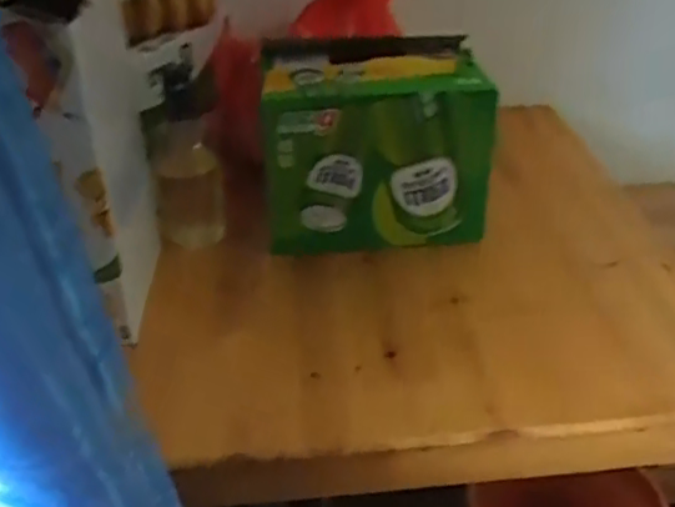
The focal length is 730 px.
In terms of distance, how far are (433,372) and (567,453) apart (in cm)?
14.8

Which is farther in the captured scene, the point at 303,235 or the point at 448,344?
the point at 303,235

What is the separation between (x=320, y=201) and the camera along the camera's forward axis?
85.5cm

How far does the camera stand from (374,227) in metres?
0.881

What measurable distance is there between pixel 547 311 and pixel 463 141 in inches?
8.54

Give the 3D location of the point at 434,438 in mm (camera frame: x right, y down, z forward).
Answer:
(88, 168, 656)

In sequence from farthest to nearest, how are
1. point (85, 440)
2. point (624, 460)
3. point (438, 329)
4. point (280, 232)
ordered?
point (280, 232)
point (438, 329)
point (624, 460)
point (85, 440)

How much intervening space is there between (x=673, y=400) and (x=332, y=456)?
33.1cm

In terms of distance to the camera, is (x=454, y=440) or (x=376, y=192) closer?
(x=454, y=440)

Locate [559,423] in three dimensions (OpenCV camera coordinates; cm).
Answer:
(20.4, 15.7, 66.0)

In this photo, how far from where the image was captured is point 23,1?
22.69 inches

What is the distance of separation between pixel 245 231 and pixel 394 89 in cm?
25.7

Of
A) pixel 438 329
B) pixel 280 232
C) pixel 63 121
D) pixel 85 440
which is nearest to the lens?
pixel 85 440

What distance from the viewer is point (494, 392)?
2.318 feet

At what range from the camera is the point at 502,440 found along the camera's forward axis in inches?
26.09

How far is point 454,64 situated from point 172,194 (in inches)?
14.39

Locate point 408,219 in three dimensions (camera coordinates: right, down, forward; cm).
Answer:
(8.7, -4.2, 88.2)

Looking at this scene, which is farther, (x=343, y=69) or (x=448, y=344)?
(x=343, y=69)

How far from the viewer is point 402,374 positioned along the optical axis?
0.727 metres

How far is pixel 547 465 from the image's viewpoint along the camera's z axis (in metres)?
0.693

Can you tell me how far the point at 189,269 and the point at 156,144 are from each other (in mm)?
154

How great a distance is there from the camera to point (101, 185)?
0.659m

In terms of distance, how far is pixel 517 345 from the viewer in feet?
2.545
